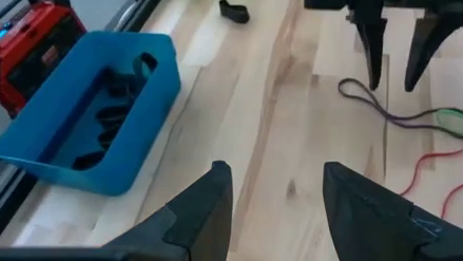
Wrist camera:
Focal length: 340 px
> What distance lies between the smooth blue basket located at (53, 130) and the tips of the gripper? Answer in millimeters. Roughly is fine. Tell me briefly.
Around 364 mm, I'd say.
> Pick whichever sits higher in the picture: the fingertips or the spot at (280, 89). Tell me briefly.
The spot at (280, 89) is higher in the picture.
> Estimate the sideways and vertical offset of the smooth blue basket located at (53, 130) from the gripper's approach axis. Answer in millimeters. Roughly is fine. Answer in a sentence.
It's 234 mm to the left and 93 mm down.
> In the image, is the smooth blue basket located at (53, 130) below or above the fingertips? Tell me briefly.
In the image, the smooth blue basket located at (53, 130) is above the fingertips.
